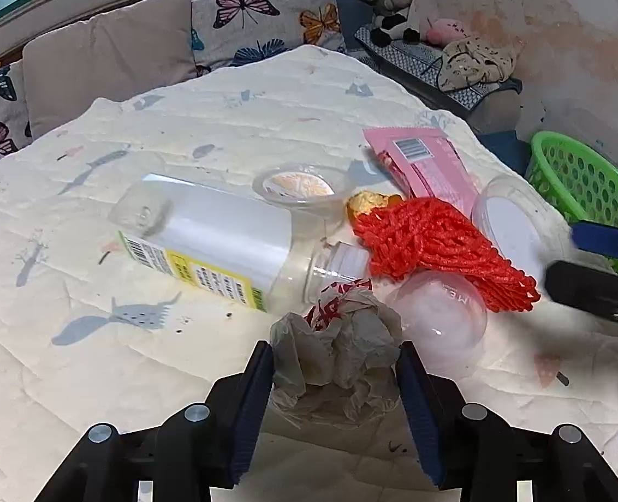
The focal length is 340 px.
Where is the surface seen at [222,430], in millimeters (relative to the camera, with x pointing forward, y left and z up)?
(70, 21, -42)

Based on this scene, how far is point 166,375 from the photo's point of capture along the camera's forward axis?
0.551 feet

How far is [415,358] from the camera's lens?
10.3cm

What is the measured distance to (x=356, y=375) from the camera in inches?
4.28

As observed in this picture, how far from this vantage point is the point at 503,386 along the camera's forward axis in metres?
0.161

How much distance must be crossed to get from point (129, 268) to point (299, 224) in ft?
0.422

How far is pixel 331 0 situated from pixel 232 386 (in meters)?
1.320

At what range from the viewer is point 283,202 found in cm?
20.5

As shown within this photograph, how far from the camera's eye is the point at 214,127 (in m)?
0.339

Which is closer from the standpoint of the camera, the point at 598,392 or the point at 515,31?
the point at 598,392

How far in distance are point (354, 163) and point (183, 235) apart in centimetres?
17.3

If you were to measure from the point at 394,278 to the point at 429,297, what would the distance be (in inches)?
0.91

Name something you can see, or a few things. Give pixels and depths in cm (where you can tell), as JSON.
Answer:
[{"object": "clear bottle", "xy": [219, 244]}, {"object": "quilted desk", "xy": [60, 222], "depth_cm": 25.0}]

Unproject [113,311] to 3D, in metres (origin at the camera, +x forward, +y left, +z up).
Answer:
(0.193, 0.130, -0.038)

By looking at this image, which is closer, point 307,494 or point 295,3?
point 307,494

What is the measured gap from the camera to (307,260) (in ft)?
0.573

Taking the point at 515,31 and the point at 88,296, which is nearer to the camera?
the point at 88,296

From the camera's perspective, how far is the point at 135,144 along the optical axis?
1.064ft
